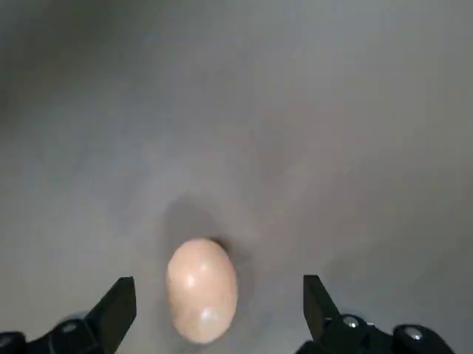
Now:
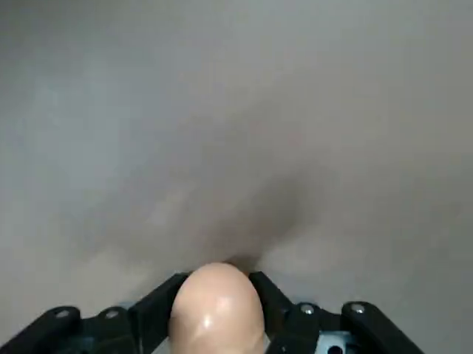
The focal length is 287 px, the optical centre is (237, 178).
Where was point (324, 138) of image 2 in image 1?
[339, 177]
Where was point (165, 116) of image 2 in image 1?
[211, 162]
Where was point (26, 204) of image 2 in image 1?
[101, 235]
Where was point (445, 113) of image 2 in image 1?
[438, 154]
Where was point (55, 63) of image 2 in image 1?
[126, 124]
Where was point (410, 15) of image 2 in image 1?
[405, 77]
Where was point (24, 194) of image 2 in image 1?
[100, 227]
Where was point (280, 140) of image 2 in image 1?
[303, 180]
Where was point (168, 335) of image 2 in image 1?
on the gripper
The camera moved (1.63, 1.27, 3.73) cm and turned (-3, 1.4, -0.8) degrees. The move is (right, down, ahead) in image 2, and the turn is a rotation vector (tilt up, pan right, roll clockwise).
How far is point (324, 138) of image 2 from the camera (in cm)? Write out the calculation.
Same point in image 1: (339, 177)
Lens distortion: small
Without the rotation = (339, 177) rotated by (3, -1.4, 0.8) degrees = (331, 163)
Parallax in y = 163 - 138 = 25 px
Pixels from centre = 163 - 178 = -15 px
Depth = (focal length × move down - pixels from centre × move ahead) / parallax = (287 × 1.27 - (-15) × 3.73) / 25 = (364.49 - (-55.95)) / 25 = 420.44 / 25 = 16.8 cm
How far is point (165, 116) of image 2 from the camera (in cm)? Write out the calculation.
Same point in image 1: (211, 162)
Lens distortion: small
Without the rotation = (211, 162) rotated by (3, -1.4, 0.8) degrees = (204, 146)
Parallax in x = 204 - 165 = 39 px
Pixels from centre = 204 - 237 = -33 px
Depth = (focal length × move right - pixels from centre × move ahead) / parallax = (287 × 1.63 - (-33) × 3.73) / 39 = (467.81 - (-123.09)) / 39 = 590.9 / 39 = 15.2 cm
